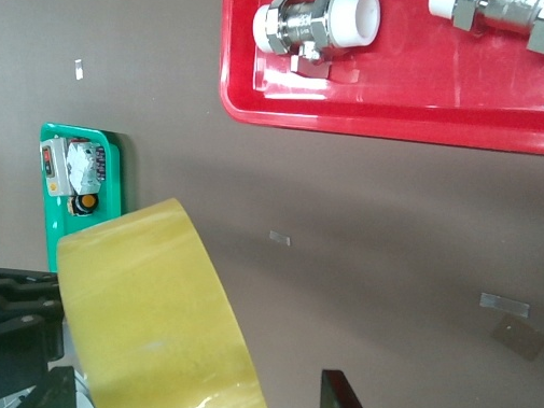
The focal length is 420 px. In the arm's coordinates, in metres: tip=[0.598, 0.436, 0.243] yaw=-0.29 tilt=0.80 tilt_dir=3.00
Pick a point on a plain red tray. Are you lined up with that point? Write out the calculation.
Plain red tray: pixel (432, 82)
Where the gripper would land if lowered vertically: (202, 378)
Error right in the picture ≈ -0.012 m, after correcting for the viewing angle (in raw pixels, the point is right of the landing spot)
Error up in the picture ≈ 0.130 m
Picture right, in the arm's axes = (cos(yaw), sin(yaw)) = (cos(-0.29), sin(-0.29)) = (0.958, -0.286)
Picture up, in the arm's axes = (-sin(yaw), cos(yaw)) = (0.286, 0.958)
Move = error right × picture right + error up × picture up = -0.012 × (0.958, -0.286) + 0.130 × (0.286, 0.958) = (0.026, 0.128) m
Target = tip + move = (0.598, 0.436) + (0.026, 0.128) = (0.624, 0.564) m
Length of the move = √(0.026² + 0.128²) = 0.131 m
Lined up (within 0.02 m)? 0.131 ≥ 0.02, so no
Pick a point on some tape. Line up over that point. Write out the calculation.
Tape: pixel (158, 342)
Where the gripper would land if lowered vertically: (202, 378)
Error right in the picture ≈ -0.011 m
Error up in the picture ≈ 0.016 m
Picture right, in the arm's axes = (cos(yaw), sin(yaw)) = (cos(-0.29), sin(-0.29)) = (0.958, -0.286)
Picture up, in the arm's axes = (-sin(yaw), cos(yaw)) = (0.286, 0.958)
Move = error right × picture right + error up × picture up = -0.011 × (0.958, -0.286) + 0.016 × (0.286, 0.958) = (-0.006, 0.018) m
Target = tip + move = (0.598, 0.436) + (-0.006, 0.018) = (0.592, 0.454) m
Length of the move = √((-0.006)² + 0.018²) = 0.019 m
Lined up to begin with (within 0.02 m)? 0.019 < 0.02, so yes
